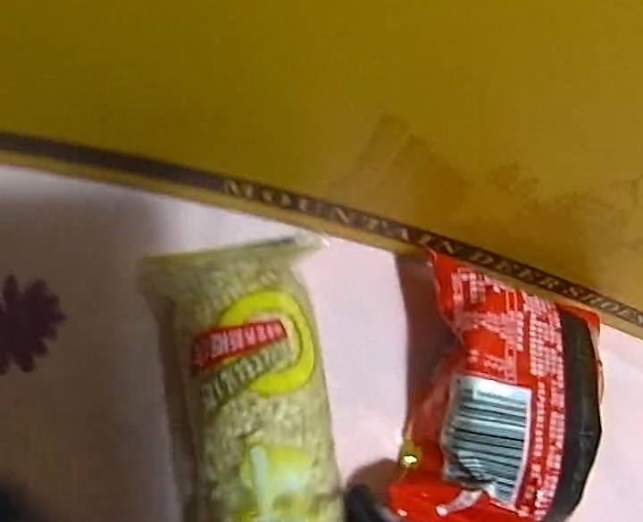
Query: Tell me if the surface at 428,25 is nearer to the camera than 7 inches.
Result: yep
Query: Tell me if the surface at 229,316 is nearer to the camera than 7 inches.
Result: yep
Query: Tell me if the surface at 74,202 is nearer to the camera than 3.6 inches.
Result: nope
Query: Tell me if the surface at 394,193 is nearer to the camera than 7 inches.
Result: yep
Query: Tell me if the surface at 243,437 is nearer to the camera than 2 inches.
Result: nope
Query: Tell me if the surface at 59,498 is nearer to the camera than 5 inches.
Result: yep
